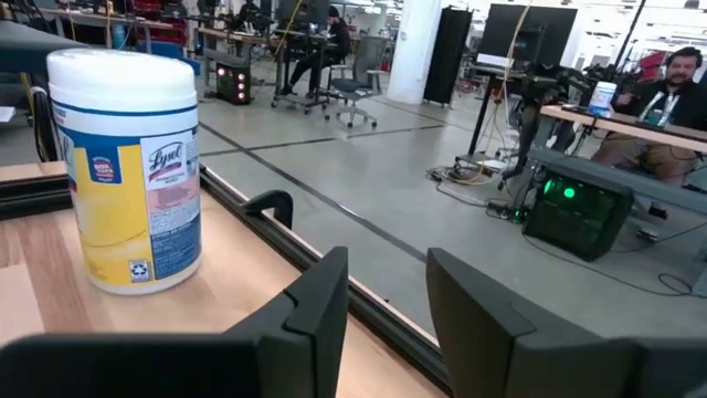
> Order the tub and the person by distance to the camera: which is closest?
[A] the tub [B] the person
A
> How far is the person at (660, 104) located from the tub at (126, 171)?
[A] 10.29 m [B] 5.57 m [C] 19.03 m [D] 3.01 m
D
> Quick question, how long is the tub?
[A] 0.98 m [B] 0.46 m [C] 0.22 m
C
